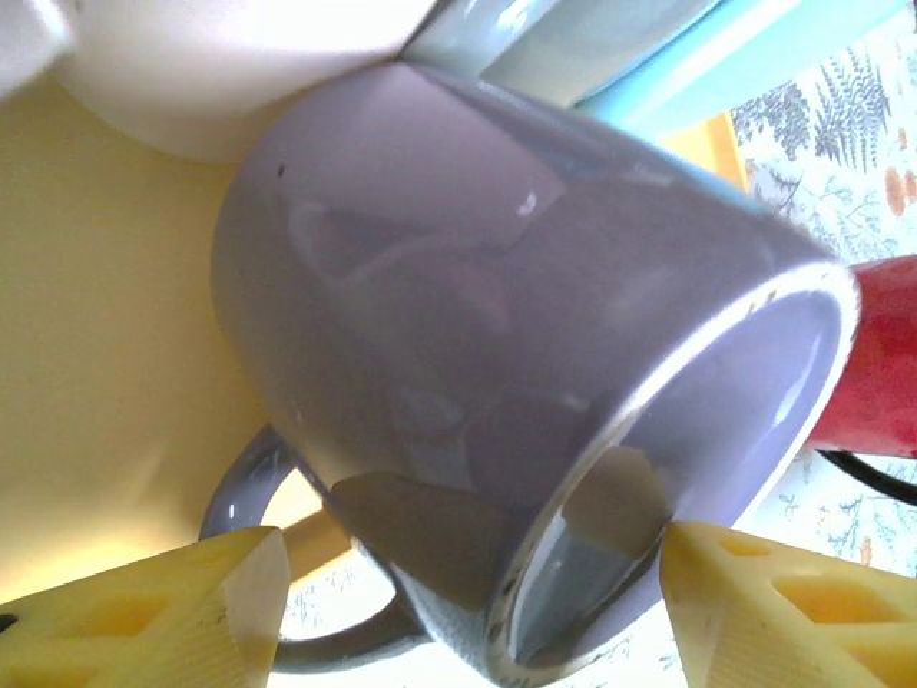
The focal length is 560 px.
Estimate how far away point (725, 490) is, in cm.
10.3
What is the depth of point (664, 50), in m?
0.162
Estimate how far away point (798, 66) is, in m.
0.189
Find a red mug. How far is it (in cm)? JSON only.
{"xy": [870, 414], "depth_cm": 22.4}
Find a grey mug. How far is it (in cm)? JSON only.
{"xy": [517, 419], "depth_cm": 6.0}
